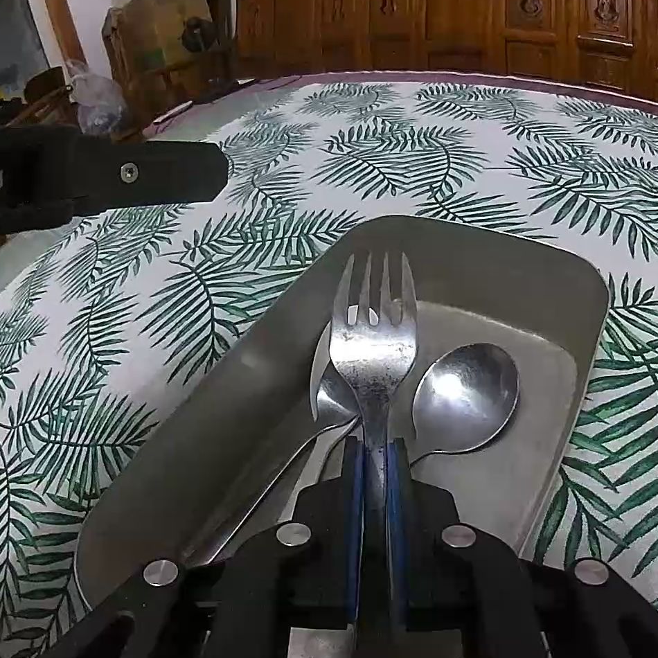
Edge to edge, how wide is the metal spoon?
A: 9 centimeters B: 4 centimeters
B
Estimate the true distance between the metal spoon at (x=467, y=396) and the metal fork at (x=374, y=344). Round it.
6 centimeters
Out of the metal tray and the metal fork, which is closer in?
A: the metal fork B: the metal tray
A
